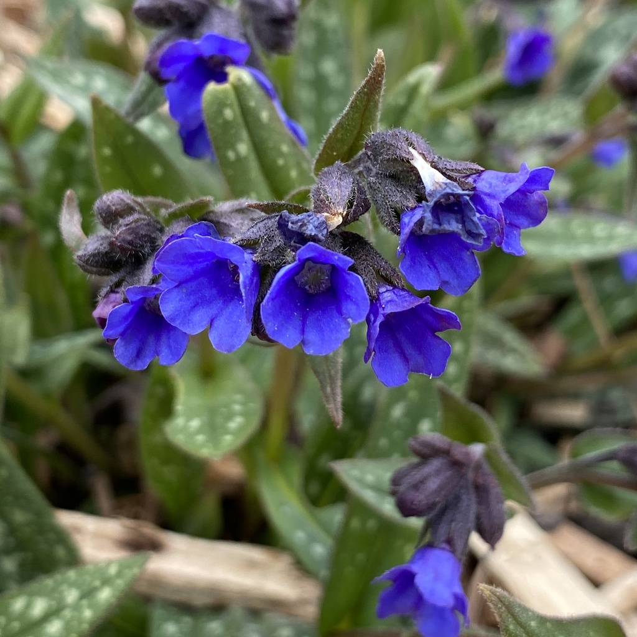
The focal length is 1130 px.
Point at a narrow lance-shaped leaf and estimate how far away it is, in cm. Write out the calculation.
Position in the image: (270, 137)
Endpoints: (234, 67), (295, 189)
Apparent size = √((295 - 234)² + (189 - 67)²) = 136 px
True size ≈ 2.2 cm
Depth = focal length × true size / apparent size = 1130 × 2.2 / 136 = 18.3 cm
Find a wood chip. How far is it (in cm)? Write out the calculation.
Position in the image: (199, 565)
Endpoints: (60, 522), (318, 598)
Apparent size = √((318 - 60)² + (598 - 522)²) = 269 px
True size ≈ 4.9 cm
Depth = focal length × true size / apparent size = 1130 × 4.9 / 269 = 20.6 cm
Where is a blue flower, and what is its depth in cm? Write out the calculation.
Position in the image: (195, 79)
Endpoints: (176, 41), (300, 142)
Apparent size = √((300 - 176)² + (142 - 41)²) = 160 px
True size ≈ 2.6 cm
Depth = focal length × true size / apparent size = 1130 × 2.6 / 160 = 18.4 cm
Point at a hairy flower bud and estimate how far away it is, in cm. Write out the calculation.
Position in the image: (450, 492)
Endpoints: (409, 441), (496, 541)
Apparent size = √((496 - 409)² + (541 - 441)²) = 133 px
True size ≈ 2.0 cm
Depth = focal length × true size / apparent size = 1130 × 2.0 / 133 = 17.0 cm
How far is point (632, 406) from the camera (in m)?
0.270
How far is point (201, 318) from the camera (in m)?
0.147
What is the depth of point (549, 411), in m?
0.273
